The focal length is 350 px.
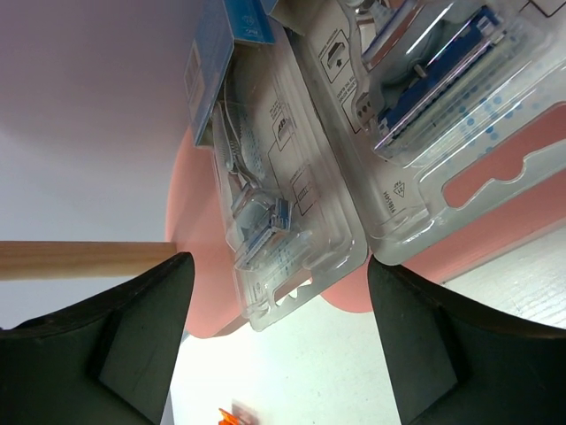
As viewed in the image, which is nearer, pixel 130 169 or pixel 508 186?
pixel 508 186

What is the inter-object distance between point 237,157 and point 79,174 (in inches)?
8.74

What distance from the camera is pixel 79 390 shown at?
2.68 inches

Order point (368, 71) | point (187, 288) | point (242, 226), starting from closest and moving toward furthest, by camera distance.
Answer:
point (368, 71), point (187, 288), point (242, 226)

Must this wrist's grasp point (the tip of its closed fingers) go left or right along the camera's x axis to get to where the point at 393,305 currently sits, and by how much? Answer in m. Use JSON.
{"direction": "right", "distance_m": 0.039}

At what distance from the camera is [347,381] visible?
38.8cm

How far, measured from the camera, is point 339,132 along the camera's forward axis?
14.1 centimetres

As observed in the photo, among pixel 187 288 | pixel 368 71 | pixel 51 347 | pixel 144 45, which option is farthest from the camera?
pixel 144 45

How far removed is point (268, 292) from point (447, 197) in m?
0.095

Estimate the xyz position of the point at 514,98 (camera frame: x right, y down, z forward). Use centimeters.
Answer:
(5.8, -2.8, 8.6)

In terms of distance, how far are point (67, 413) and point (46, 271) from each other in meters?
0.233

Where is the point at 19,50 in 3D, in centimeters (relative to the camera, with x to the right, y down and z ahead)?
(-17.2, -10.6, 22.7)

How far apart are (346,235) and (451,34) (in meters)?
0.070

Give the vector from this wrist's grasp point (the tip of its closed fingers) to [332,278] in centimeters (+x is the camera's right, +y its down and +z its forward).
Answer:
(2.2, 0.6, -1.9)

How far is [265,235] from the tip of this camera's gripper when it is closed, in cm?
1.2

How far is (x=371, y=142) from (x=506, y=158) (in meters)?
0.041

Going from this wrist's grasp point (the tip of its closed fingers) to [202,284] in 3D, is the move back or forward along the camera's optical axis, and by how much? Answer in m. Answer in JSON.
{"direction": "forward", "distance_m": 0.105}

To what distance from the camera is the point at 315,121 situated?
0.146m

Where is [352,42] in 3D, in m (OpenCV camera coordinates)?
(0.026, -0.061, 0.125)

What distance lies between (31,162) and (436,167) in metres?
0.330

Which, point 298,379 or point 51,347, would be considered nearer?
point 51,347

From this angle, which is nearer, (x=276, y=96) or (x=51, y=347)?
(x=51, y=347)

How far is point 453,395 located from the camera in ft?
0.239

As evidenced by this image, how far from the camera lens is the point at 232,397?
0.612 metres

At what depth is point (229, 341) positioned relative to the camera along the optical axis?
634mm

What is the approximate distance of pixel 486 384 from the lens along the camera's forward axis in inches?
2.40

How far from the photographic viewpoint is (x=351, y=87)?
0.446 feet
